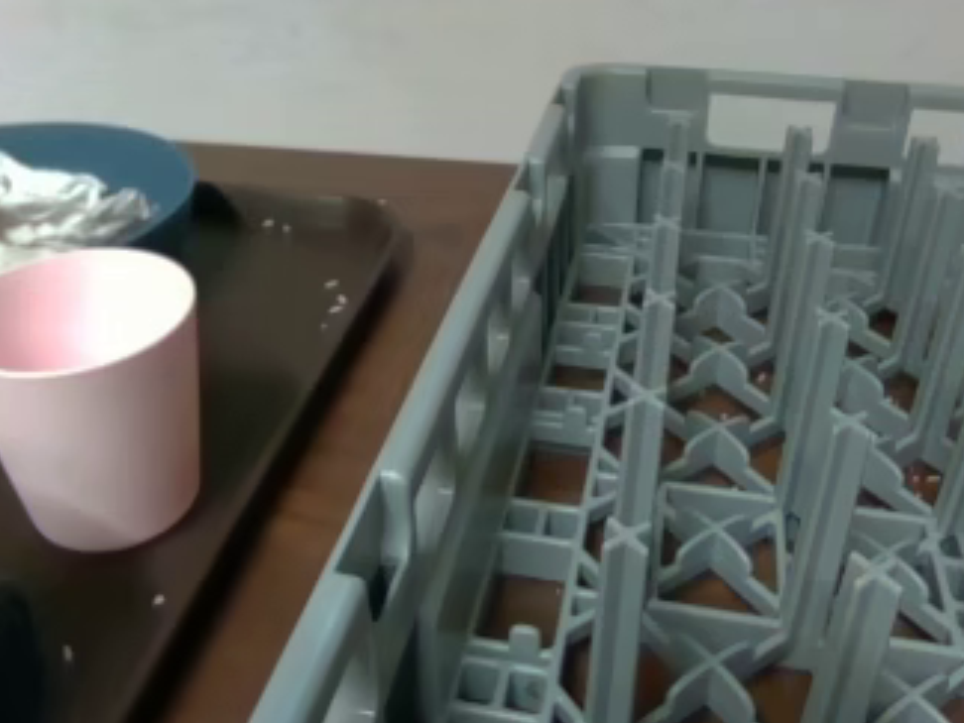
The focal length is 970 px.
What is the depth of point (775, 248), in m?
0.46
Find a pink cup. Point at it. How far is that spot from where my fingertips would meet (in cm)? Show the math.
Where the fingertips would meet: pixel (497, 655), depth ≈ 9.5 cm
Pink cup: pixel (69, 337), depth ≈ 33.6 cm
Ahead = object depth − fingertip depth = 33.6 − 9.5 = 24.1 cm
Right of the fingertips ≈ -15.0 cm
Down from the fingertips ≈ -2.2 cm
Distance = √(ahead² + right² + down²) = √(24.1² + (-15.0)² + (-2.2)²) = 28.5 cm
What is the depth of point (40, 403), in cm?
28.0
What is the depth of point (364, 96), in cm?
61.8
